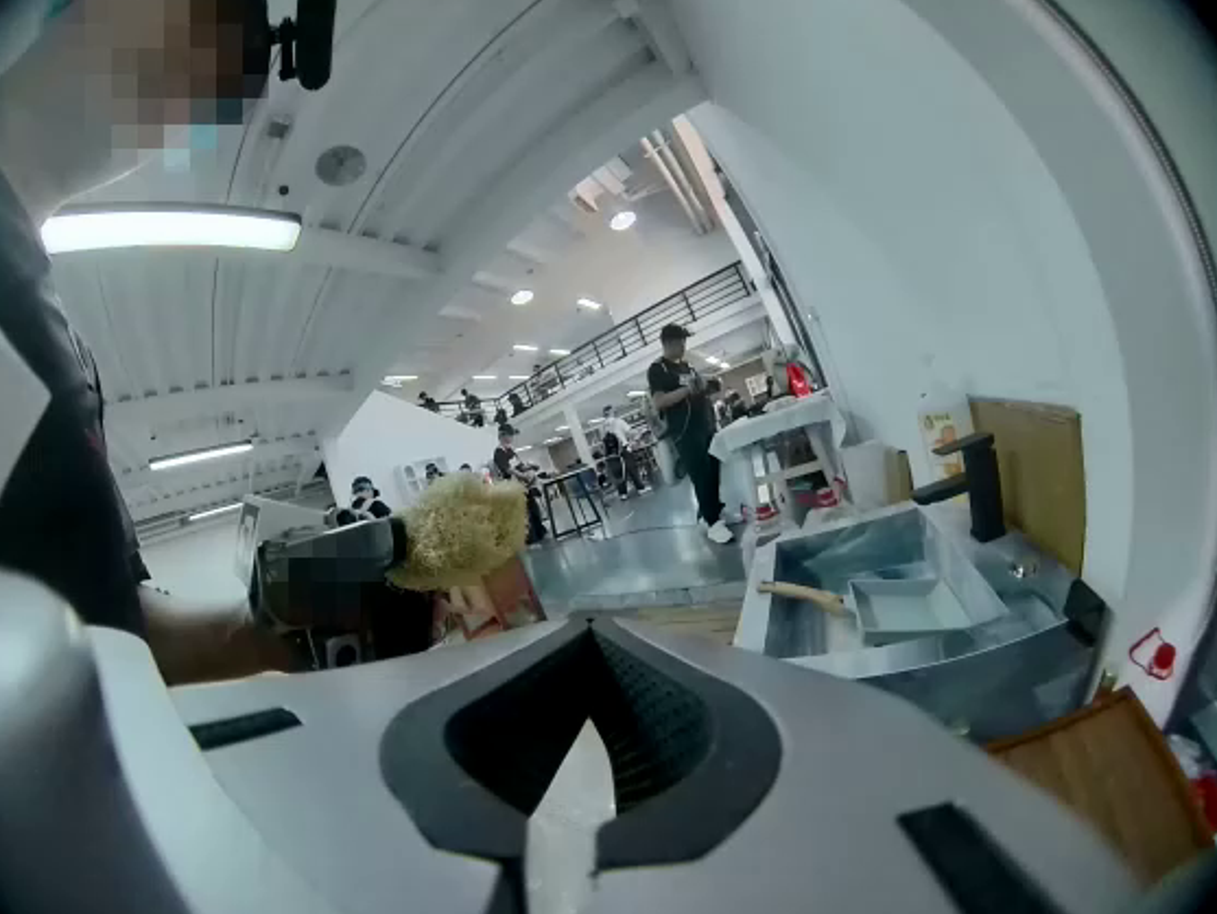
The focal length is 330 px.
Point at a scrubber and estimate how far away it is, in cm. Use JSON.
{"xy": [462, 532], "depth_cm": 14.6}
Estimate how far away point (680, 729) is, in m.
0.063
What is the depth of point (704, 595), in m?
1.693
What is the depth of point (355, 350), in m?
2.712
